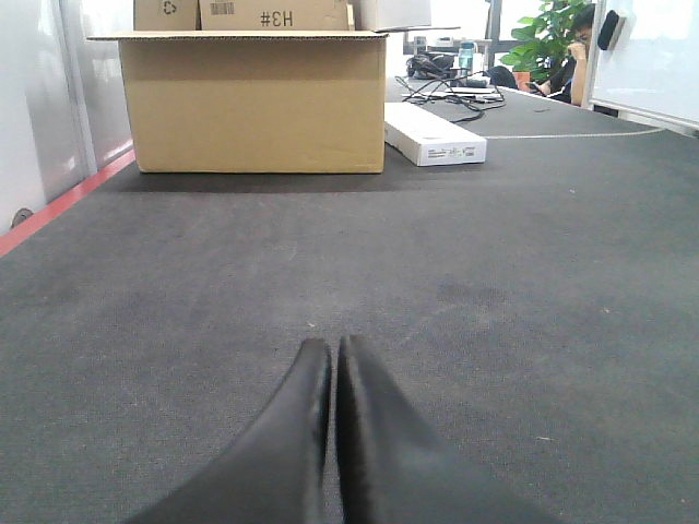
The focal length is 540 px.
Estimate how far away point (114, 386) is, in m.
0.407
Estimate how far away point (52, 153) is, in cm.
91.6
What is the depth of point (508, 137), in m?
1.330
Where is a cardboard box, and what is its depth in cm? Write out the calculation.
Position in the image: (222, 100)
Opposite edges: (127, 102), (383, 102)
Size in the image = 383 - 127 = 256 px
Physical size ~ 44.6 cm
Distance = focal length * physical size / size in the image = 540 * 44.6 / 256 = 94.1 cm
